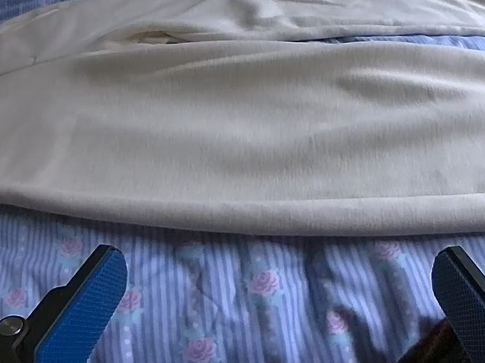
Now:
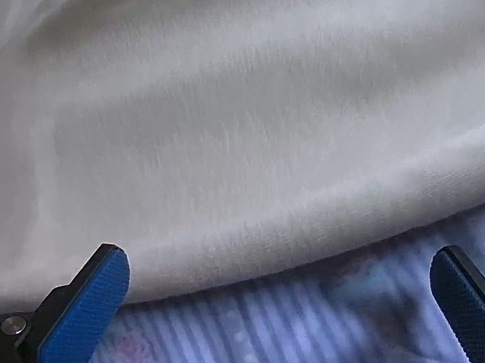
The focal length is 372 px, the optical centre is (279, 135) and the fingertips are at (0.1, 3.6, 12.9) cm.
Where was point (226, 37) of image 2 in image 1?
[181, 118]
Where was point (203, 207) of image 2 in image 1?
[136, 191]
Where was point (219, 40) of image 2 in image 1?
[178, 118]
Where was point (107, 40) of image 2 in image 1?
[121, 91]
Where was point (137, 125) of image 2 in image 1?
[121, 143]
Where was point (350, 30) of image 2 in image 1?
[238, 139]
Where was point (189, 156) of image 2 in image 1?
[140, 168]
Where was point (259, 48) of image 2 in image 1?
[193, 132]
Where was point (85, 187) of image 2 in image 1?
[81, 160]
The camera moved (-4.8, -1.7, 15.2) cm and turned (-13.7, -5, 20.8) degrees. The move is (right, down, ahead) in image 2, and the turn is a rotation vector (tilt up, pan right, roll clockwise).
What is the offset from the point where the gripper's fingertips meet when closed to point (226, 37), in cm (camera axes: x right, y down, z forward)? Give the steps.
Same point in image 1: (181, 118)
Lens distortion: small
Corrected for the turn = (181, 118) rotated by (13.7, 5, -20.8) degrees = (196, 61)
Parallax in x = 196 − 226 = -30 px
Pixels from centre = 196 − 279 = -83 px
Depth = (focal length × move right − pixels from centre × move ahead) / parallax = (372 × (-4.8) − (-83) × 15.2) / (-30) = (-1785.6 − (-1261.6)) / (-30) = -524 / (-30) = 17.5 cm
Right of the camera ≈ -2.6 cm
Down from the camera ≈ -4.7 cm
Offset = (right, down, depth) − fingertips = (-2.6, -4.7, 17.5) − (0.1, 3.6, 12.9) = (-2.7, -8.3, 4.6) cm
Would closing now pinch that exact spot? no
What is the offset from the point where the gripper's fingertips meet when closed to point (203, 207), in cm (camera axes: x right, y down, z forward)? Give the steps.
Same point in image 1: (136, 191)
Lens distortion: too large to triangulate
Depth by eye ≈ 13.8 cm
Right of the camera ≈ -2.9 cm
Down from the camera ≈ 2.8 cm
Offset = (right, down, depth) − fingertips = (-2.9, 2.8, 13.8) − (0.1, 3.6, 12.9) = (-3.0, -0.8, 0.9) cm
Would closing now pinch that exact spot? maybe
